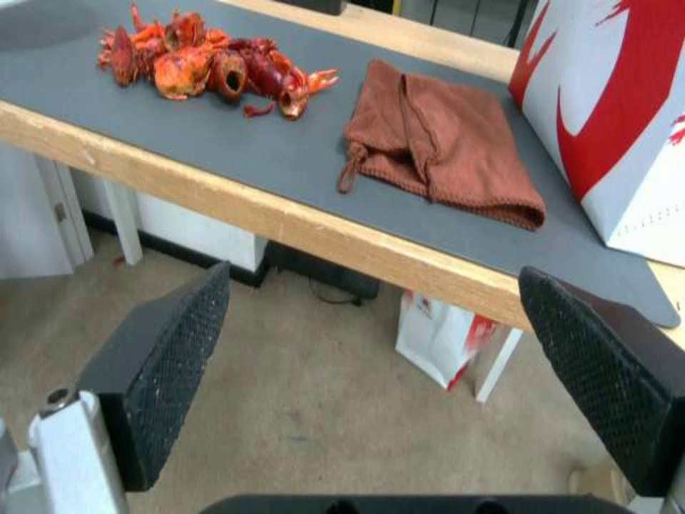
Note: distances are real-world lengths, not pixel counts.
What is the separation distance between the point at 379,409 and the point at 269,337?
384 mm

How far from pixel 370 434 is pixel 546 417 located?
1.838ft

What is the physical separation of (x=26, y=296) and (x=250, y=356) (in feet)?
2.360

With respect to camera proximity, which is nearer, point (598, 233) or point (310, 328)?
point (598, 233)

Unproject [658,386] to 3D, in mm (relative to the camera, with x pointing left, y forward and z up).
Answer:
(-64, 71, -19)

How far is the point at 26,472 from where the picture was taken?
0.060 metres

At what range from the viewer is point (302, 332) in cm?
114.6

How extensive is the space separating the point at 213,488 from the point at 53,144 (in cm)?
74.2

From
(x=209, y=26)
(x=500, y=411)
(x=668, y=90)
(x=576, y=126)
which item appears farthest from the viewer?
(x=500, y=411)

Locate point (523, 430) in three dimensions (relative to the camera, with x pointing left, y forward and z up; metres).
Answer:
(-0.530, 1.030, -0.371)

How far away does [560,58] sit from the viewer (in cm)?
34.5

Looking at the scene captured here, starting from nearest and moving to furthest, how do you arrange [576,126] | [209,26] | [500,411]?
[576,126] → [209,26] → [500,411]

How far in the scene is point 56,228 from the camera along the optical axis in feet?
3.537

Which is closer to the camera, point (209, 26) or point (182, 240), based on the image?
point (209, 26)

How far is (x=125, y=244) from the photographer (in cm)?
118.3

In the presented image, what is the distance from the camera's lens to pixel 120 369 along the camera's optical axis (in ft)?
0.223

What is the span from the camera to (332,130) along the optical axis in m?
0.322

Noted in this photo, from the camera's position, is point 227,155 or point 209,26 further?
point 209,26

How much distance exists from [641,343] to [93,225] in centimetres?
158.9

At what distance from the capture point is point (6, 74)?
302mm

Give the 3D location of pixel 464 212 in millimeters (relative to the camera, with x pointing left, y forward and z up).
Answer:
(-93, 268, 29)

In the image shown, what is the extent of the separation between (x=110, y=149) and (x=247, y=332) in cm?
90.7

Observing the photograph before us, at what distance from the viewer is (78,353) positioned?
3.226 ft
